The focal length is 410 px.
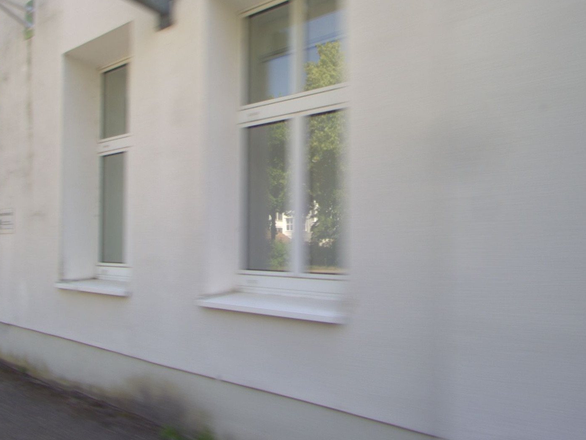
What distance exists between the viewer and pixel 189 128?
3.18m

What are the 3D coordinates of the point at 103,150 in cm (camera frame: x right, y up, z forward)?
(-208, 74, 450)

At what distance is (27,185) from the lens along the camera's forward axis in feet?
15.1

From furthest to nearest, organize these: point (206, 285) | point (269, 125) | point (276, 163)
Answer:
point (276, 163), point (269, 125), point (206, 285)

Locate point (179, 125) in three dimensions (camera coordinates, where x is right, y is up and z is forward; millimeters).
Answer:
(-893, 712, 3257)

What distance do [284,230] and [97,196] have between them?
7.25 feet

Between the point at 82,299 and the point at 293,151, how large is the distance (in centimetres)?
241

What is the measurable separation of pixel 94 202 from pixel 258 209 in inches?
78.7

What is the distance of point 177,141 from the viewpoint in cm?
326

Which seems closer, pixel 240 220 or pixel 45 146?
pixel 240 220

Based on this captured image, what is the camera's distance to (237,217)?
132 inches

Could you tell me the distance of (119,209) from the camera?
4.74 m

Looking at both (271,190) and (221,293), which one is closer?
(221,293)

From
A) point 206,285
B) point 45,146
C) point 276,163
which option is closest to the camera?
point 206,285

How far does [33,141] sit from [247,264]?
9.85ft

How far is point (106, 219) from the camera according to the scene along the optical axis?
450 centimetres

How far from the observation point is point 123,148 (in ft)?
14.0

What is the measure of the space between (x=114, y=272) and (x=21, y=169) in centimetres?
170

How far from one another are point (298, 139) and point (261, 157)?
757 mm

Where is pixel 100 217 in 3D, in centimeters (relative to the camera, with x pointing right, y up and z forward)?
(-210, 2, 447)

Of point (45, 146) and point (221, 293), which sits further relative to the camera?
point (45, 146)

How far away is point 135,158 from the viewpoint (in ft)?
13.5

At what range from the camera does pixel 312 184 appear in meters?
3.15
